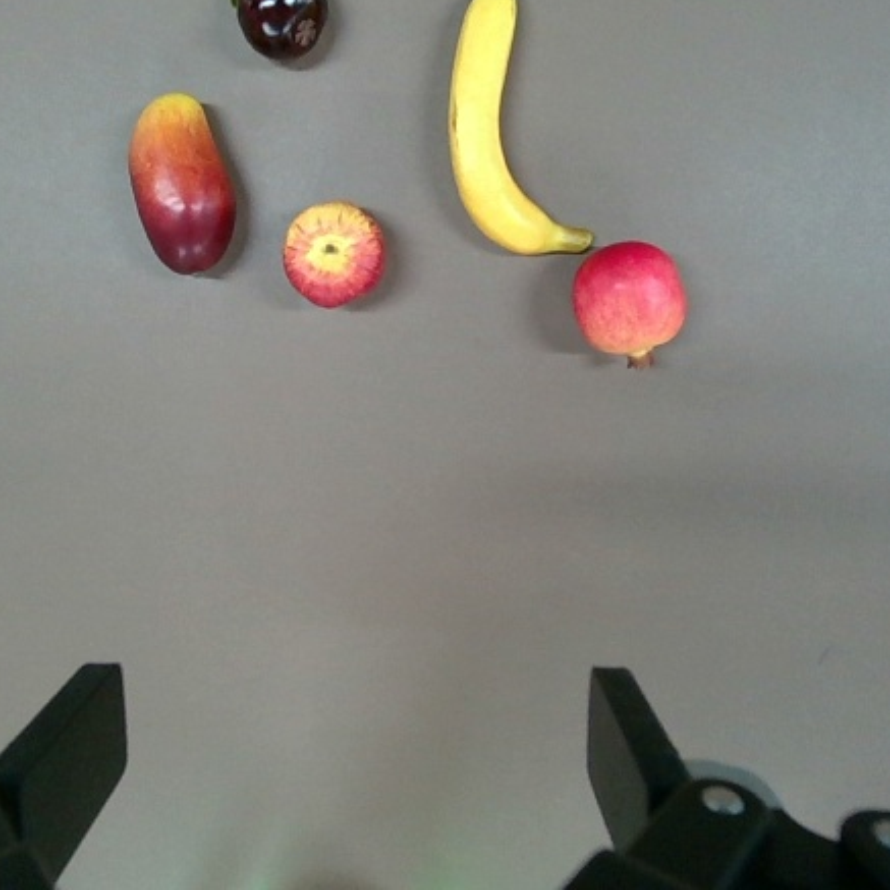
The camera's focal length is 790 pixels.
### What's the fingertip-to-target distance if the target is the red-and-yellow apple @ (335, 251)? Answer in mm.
approx. 399 millimetres

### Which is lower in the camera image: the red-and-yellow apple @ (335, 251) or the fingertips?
the fingertips

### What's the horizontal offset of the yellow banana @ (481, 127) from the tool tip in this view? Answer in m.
right: 0.061 metres

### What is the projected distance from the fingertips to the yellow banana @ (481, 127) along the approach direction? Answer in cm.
approx. 38.7 centimetres

